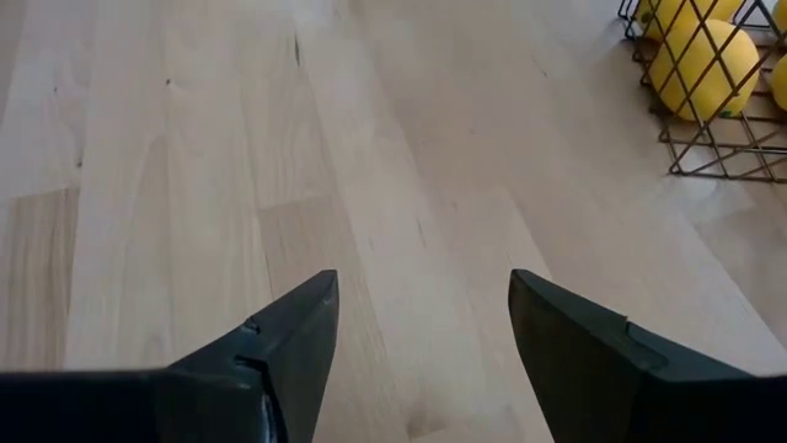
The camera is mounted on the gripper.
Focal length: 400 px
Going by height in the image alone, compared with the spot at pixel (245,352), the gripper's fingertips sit higher.
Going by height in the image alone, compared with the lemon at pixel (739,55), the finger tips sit lower.
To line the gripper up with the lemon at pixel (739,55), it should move 18.5 centimetres right and 6.5 centimetres up.
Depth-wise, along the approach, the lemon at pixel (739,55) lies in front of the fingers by 15.0 centimetres.
